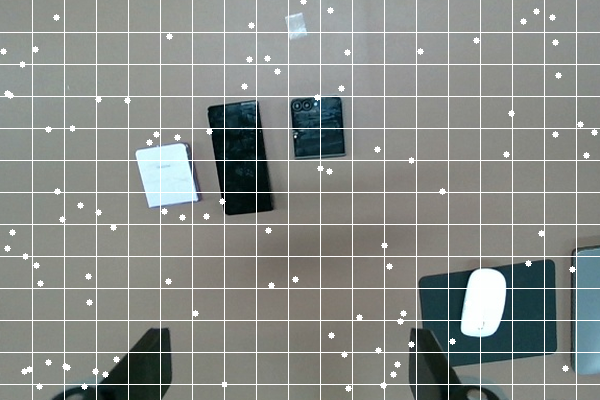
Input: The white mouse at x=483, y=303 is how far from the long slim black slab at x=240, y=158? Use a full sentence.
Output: Measured point to point, the long slim black slab at x=240, y=158 and the white mouse at x=483, y=303 are 42.2 cm apart.
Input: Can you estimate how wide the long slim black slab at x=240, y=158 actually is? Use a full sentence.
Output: The long slim black slab at x=240, y=158 measures 7.1 cm across.
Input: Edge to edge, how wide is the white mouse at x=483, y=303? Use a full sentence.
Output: The white mouse at x=483, y=303 is approximately 6.2 cm in width.
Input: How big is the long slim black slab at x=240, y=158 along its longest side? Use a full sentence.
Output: In the real world, the longest dimension of the long slim black slab at x=240, y=158 is about 15.6 cm.
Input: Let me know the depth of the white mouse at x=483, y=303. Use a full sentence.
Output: The distance between the camera and the white mouse at x=483, y=303 comes out to 60.8 cm.
